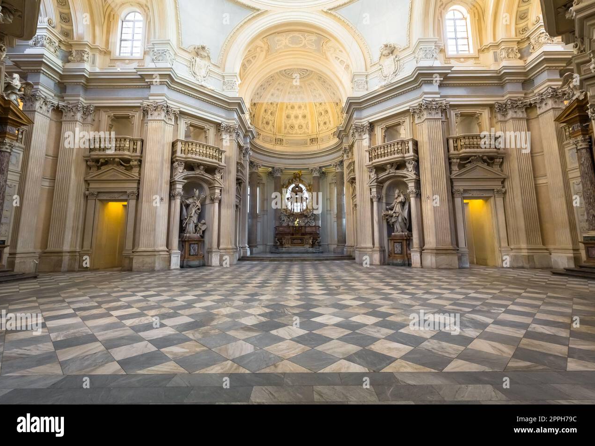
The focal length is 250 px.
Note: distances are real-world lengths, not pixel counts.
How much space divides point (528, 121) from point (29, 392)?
1790 cm

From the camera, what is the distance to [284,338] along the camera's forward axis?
10.5 feet

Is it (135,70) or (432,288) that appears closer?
(432,288)

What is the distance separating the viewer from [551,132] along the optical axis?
11.3 m

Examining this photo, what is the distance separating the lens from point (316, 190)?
79.1 ft

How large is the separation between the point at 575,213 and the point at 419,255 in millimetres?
6294

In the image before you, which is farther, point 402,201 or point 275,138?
point 275,138

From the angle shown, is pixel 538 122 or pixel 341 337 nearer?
pixel 341 337

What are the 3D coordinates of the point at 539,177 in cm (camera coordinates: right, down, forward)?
(1124, -214, 1186)

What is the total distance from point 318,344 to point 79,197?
14099mm

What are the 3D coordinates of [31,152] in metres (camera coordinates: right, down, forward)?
(-11.30, -3.00, 10.76)

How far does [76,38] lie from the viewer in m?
12.3

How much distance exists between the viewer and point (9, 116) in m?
8.78

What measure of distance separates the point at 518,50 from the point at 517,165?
19.5ft

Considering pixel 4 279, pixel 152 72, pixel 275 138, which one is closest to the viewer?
pixel 4 279

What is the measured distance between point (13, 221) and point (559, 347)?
16336mm

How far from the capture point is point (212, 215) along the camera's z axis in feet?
46.8

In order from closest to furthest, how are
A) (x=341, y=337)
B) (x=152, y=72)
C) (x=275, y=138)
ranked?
(x=341, y=337) → (x=152, y=72) → (x=275, y=138)

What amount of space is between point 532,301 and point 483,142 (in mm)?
10194

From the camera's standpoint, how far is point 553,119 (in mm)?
11334

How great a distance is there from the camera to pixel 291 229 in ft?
74.5

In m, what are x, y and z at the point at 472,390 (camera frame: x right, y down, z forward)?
(1.36, 1.31, 1.99)
